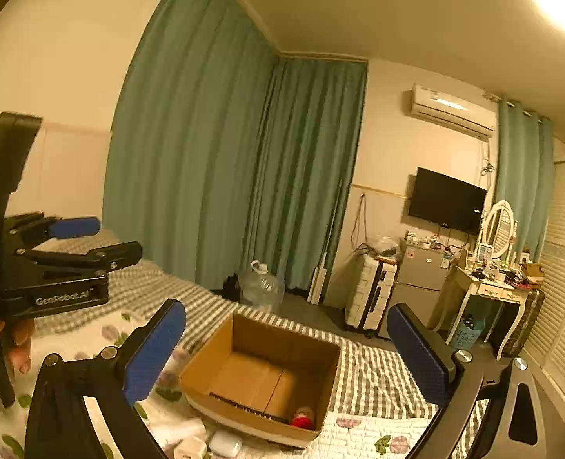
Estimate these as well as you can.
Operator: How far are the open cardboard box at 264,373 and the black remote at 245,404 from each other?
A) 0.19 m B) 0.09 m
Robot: B
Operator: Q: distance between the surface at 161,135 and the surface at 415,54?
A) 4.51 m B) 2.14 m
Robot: B
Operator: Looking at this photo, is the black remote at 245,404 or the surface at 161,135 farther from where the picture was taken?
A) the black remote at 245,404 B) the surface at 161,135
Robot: B
